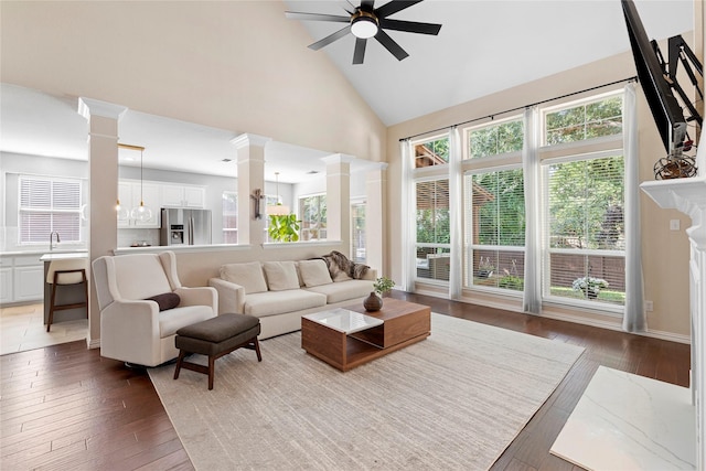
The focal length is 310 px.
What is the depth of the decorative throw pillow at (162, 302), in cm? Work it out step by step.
Endpoints: (145, 299), (180, 301)
Actual span ≈ 36.4 cm
Span in pixels = √((180 − 145)² + (301 − 299)²) = 35 px
Depth = focal length × actual span ÷ span in pixels = 310 × 36.4 ÷ 35 = 322.4 cm
